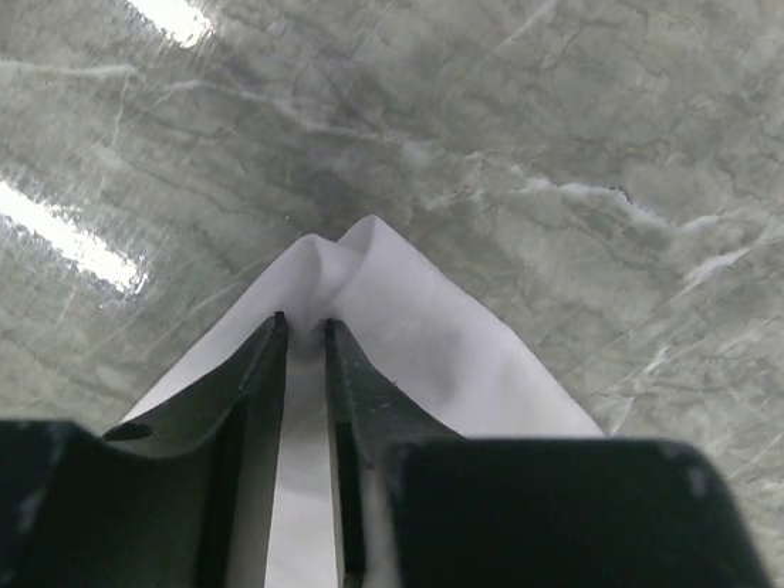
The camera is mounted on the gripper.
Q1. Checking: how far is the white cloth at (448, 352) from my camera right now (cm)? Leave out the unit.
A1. 16.3

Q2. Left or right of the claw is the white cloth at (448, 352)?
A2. right

